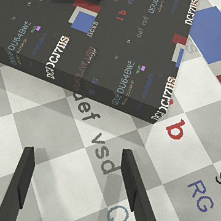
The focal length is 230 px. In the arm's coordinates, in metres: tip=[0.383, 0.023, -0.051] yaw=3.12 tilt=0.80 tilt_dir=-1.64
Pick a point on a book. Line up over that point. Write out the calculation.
Book: at (73, 43)
Where the gripper would land if lowered vertically: (77, 159)
Error right in the picture ≈ -0.007 m
Error up in the picture ≈ 0.089 m
Picture right, in the arm's axes = (cos(yaw), sin(yaw)) = (cos(3.12), sin(3.12)) = (-1.000, 0.022)
Picture up, in the arm's axes = (-sin(yaw), cos(yaw)) = (-0.022, -1.000)
Move = error right × picture right + error up × picture up = -0.007 × (-1.000, 0.022) + 0.089 × (-0.022, -1.000) = (0.005, -0.089) m
Goal = tip + move = (0.383, 0.023) + (0.005, -0.089) = (0.388, -0.066) m
Distance to move = √(0.005² + (-0.089)²) = 0.089 m
Already lined up (within 0.02 m)? 0.089 ≥ 0.02, so no
